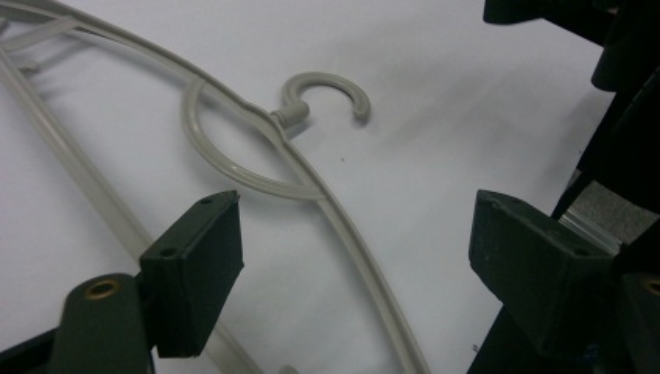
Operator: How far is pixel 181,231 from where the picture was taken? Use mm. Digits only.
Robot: 77
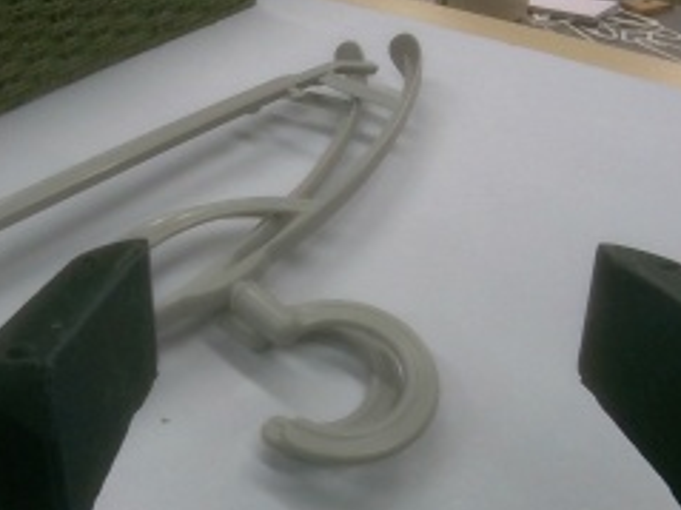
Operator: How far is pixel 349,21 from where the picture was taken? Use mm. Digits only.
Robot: 487
